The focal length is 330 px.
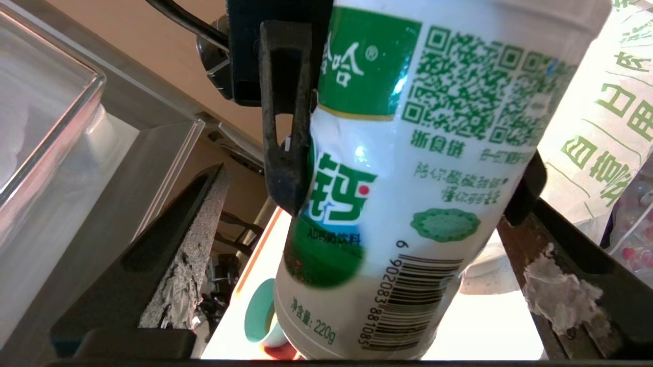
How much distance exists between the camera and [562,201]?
242mm

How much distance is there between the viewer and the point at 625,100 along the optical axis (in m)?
0.248

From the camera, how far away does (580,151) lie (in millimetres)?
248

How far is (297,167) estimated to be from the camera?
9.0 cm

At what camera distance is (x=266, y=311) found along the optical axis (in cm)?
42.5

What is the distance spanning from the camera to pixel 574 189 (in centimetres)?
24.3
